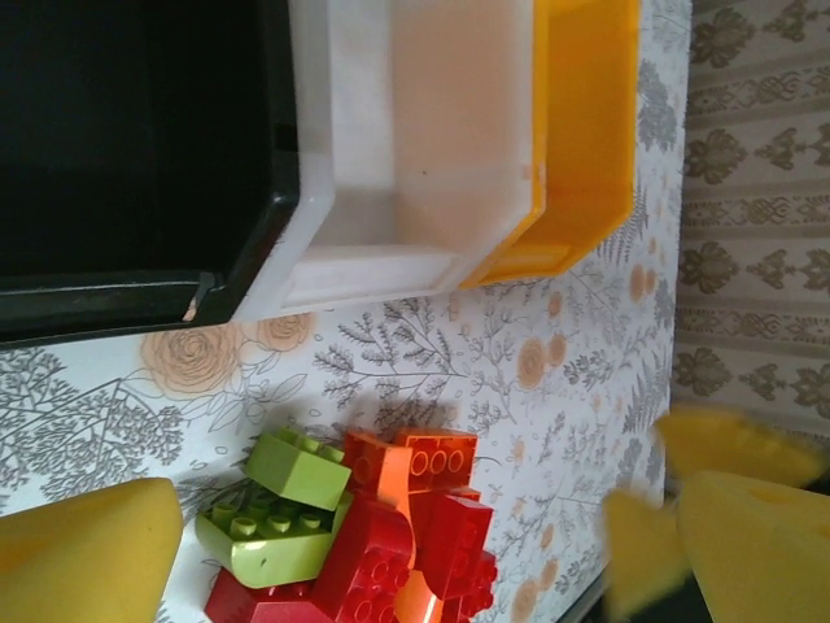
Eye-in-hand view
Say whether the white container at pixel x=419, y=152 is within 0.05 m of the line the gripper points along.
Yes.
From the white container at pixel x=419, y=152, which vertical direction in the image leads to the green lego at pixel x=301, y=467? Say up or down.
Down.
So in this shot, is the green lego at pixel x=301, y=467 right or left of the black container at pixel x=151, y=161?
Right.
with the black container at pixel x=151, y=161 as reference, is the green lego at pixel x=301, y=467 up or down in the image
Down.
